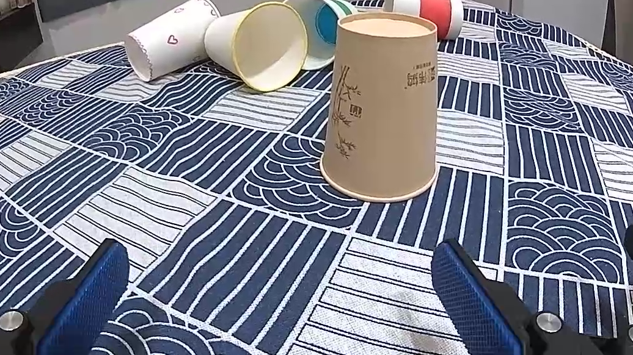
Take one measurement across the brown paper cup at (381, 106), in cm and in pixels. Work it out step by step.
Physical size: about 5.6 cm
Endpoints: (330, 100), (437, 114)
Size in pixels = sqrt((437 - 330)^2 + (114 - 100)^2) = 108 px
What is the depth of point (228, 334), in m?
0.131
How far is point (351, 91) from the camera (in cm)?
17.8
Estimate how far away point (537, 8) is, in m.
0.731
